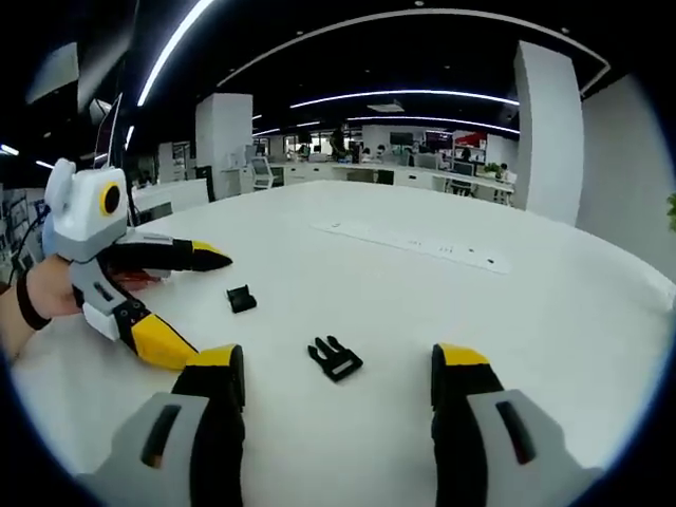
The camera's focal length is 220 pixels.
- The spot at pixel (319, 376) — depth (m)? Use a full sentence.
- Seen from the camera, the spot at pixel (319, 376) lies at a depth of 0.11 meters.
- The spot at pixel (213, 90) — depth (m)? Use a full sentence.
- Seen from the camera, the spot at pixel (213, 90) lies at a depth of 3.16 meters.
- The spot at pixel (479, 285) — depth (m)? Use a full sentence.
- Seen from the camera, the spot at pixel (479, 285) lies at a depth of 0.18 meters.
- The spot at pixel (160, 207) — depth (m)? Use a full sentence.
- Seen from the camera, the spot at pixel (160, 207) lies at a depth of 1.41 meters.
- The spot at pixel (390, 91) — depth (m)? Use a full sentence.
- Seen from the camera, the spot at pixel (390, 91) lies at a depth of 3.41 meters.
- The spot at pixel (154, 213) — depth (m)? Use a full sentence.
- Seen from the camera, the spot at pixel (154, 213) lies at a depth of 1.38 meters.
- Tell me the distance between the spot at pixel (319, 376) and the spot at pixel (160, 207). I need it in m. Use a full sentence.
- distance from the spot at pixel (319, 376) to the spot at pixel (160, 207) is roughly 2.02 meters
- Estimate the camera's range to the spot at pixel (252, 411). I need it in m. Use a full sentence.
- Along the camera's viewing axis, the spot at pixel (252, 411) is 0.08 meters out.
